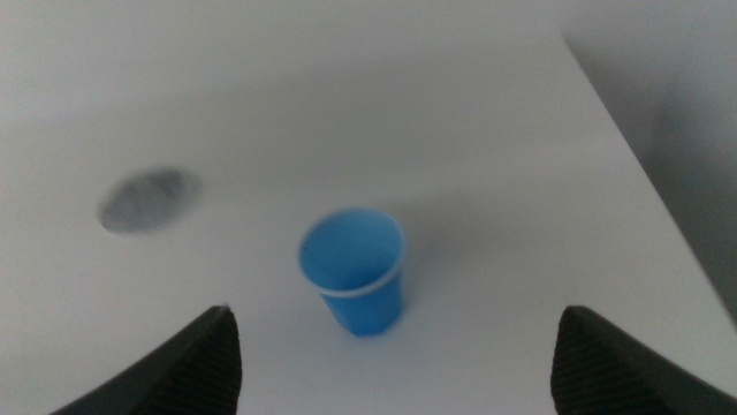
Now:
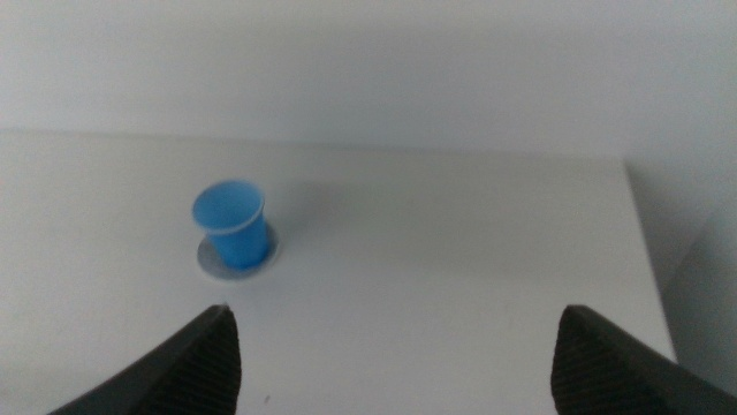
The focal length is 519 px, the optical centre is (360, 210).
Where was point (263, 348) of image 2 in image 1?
[174, 297]
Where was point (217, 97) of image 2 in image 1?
[88, 51]
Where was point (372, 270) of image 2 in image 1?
[293, 191]
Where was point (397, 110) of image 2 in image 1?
[292, 22]
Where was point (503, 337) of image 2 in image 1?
[449, 221]
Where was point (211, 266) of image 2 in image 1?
[106, 229]
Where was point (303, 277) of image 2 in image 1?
[214, 215]
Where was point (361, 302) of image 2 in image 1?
[283, 225]
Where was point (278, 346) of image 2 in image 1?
[191, 291]
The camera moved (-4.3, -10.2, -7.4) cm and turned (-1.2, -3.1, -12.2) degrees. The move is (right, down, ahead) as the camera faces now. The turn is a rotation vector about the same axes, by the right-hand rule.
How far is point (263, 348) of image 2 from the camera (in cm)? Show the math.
Same point in image 1: (174, 297)
Lens distortion: small
Without the rotation = (174, 297) rotated by (1.2, 3.1, 12.2) degrees = (193, 247)
Shift in y = 247 - 348 = -101 px
Pixels from centre = 247 - 210 = 37 px
Depth = (focal length * move down - pixels from centre * move ahead) / shift = (519 * (-10.2) - 37 * (-7.4)) / (-101) = (-5293.8 - (-273.8)) / (-101) = -5020 / (-101) = 49.7 cm
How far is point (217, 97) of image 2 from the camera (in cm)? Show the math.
Same point in image 1: (88, 51)
Lens distortion: small
Without the rotation = (88, 51) rotated by (1.2, 3.1, 12.2) degrees = (160, -7)
Shift in y = -7 - 97 = -104 px
Pixels from centre = -7 - 210 = -217 px
Depth = (focal length * move down - pixels from centre * move ahead) / shift = (519 * (-10.2) - (-217) * (-7.4)) / (-104) = (-5293.8 - 1605.8) / (-104) = -6899.6 / (-104) = 66.3 cm
